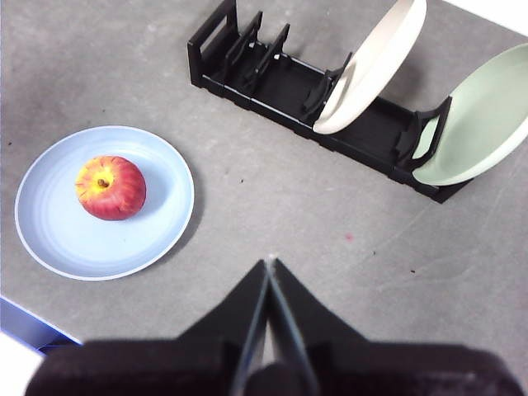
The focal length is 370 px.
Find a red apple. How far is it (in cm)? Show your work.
Pixel: (112, 187)
Endpoints: (110, 156), (110, 219)
Apparent size = 219 - 156 = 63 px
Actual size ≈ 7.1 cm
Depth = focal length × actual size / apparent size = 370 × 7.1 / 63 = 41.7 cm
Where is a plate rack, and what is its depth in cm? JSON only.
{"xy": [280, 82], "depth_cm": 57.6}
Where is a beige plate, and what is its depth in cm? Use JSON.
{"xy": [376, 61], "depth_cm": 37.2}
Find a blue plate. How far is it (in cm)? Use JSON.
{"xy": [58, 231], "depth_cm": 44.6}
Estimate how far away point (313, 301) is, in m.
0.098
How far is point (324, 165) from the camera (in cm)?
53.2
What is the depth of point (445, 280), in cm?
48.3
